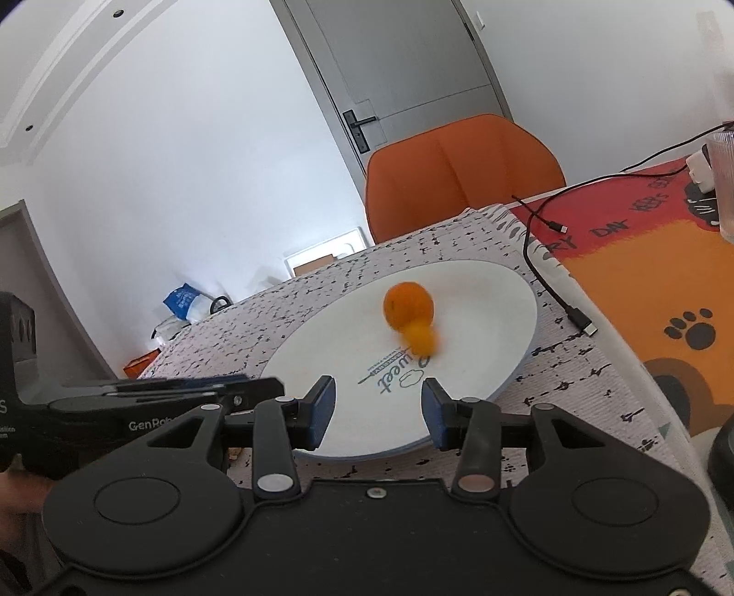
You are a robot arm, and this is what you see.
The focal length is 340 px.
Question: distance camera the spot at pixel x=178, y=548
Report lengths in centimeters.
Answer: In camera coordinates, the spot at pixel x=178, y=548 has a depth of 3.5 cm.

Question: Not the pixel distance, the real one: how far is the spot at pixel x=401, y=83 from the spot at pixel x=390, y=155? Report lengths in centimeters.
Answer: A string stretched from the spot at pixel x=401, y=83 to the spot at pixel x=390, y=155 would measure 98.0 cm.

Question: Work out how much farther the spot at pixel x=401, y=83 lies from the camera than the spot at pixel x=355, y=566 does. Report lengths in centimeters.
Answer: Behind the spot at pixel x=355, y=566, at a greater camera distance, sits the spot at pixel x=401, y=83, by 138.9 cm.

